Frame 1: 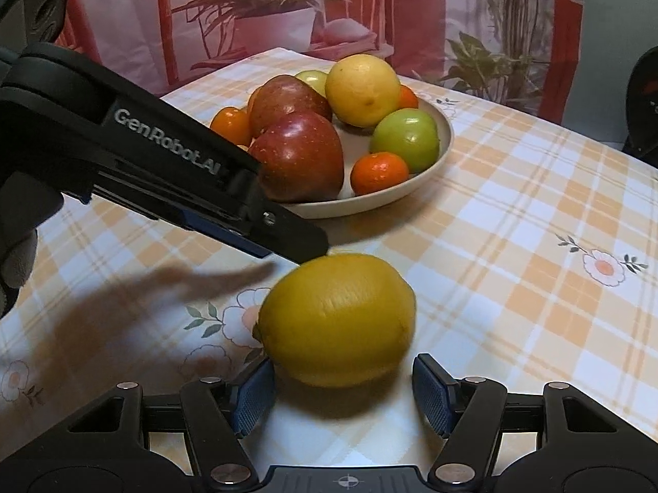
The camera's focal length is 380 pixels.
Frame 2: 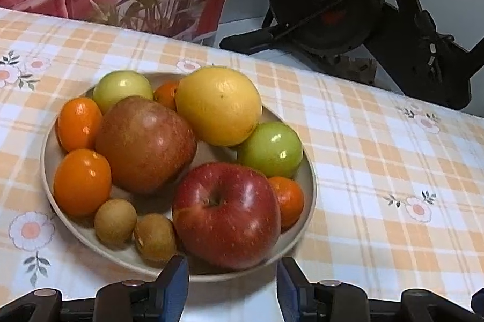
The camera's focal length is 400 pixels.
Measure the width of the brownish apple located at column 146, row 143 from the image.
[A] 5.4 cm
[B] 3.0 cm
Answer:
A
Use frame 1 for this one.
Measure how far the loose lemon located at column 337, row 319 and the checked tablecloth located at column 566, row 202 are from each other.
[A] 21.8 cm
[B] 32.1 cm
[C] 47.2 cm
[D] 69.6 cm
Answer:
A
